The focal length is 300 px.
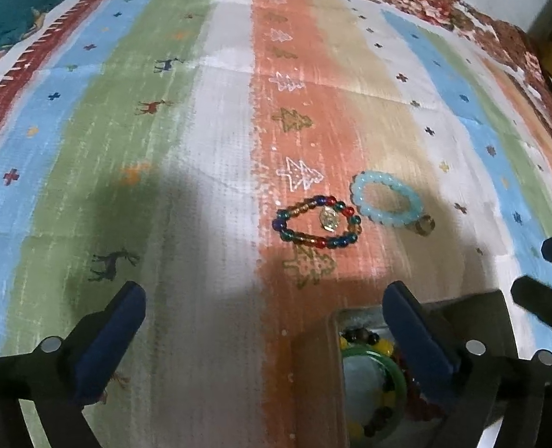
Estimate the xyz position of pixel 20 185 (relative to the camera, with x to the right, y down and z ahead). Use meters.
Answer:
(-0.226, -0.030, 0.187)

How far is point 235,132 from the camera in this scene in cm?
26.5

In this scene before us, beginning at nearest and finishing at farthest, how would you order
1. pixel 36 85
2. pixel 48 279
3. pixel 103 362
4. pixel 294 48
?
pixel 103 362
pixel 48 279
pixel 36 85
pixel 294 48

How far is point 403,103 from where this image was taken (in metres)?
0.358

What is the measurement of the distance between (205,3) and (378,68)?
314 mm

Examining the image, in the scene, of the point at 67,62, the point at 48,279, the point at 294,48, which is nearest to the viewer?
the point at 48,279

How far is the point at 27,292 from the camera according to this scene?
0.152 m

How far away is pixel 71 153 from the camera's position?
0.704ft

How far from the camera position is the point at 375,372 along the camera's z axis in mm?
185

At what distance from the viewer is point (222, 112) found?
27.3cm

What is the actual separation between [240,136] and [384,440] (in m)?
0.280

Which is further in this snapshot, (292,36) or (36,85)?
(292,36)

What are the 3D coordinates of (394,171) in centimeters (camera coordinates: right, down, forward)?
(12.5, -5.4, 28.8)

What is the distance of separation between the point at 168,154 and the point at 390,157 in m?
0.224

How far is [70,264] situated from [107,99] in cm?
18.2

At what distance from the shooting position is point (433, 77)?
0.428 metres

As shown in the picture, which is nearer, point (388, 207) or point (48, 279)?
point (48, 279)

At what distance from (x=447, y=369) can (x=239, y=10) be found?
52.9 centimetres

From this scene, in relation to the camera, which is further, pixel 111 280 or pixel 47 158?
pixel 47 158

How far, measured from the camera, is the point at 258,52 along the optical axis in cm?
33.9

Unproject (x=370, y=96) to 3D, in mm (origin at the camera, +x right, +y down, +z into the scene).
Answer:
(126, -165, 346)

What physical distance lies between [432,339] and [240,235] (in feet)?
0.533

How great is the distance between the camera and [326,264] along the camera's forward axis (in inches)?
8.78
